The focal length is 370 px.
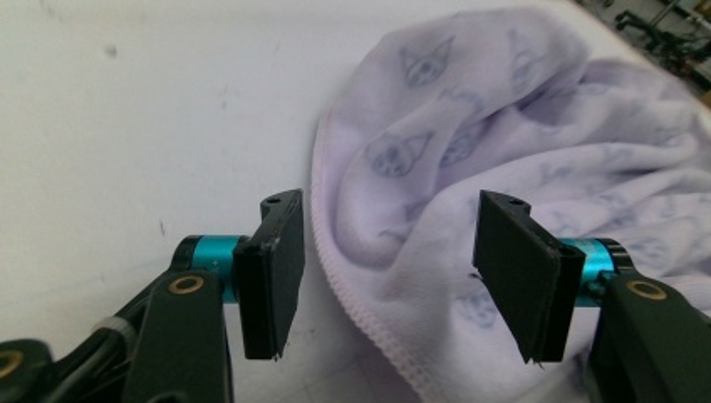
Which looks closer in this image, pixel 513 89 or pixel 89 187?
pixel 89 187

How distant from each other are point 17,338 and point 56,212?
4.1cm

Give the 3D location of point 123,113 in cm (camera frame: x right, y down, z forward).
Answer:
(-9.8, -3.7, 15.3)

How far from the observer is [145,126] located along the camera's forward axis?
152mm

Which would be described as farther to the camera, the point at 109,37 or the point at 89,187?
the point at 109,37

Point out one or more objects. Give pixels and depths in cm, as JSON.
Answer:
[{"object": "towel", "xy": [505, 126], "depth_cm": 17.7}]

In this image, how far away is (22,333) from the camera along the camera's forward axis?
0.329ft

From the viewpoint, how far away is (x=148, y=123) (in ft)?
0.505

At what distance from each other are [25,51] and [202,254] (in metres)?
0.156

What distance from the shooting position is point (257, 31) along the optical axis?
21.8 cm

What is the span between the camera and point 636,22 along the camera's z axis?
2.863m

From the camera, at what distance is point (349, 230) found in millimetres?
133

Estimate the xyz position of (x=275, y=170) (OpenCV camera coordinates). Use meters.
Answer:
(-0.035, -0.014, 0.161)

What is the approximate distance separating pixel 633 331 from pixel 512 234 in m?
0.030

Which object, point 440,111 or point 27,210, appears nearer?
point 27,210

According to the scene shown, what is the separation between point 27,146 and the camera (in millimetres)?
132

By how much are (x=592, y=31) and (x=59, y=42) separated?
514 millimetres

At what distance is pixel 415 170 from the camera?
0.153m
